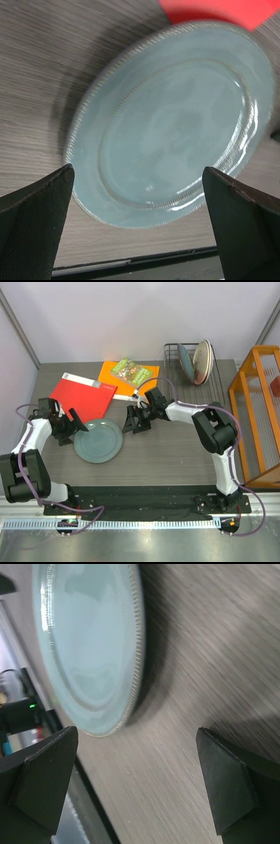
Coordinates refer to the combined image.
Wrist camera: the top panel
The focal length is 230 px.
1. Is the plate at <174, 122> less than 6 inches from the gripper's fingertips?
yep
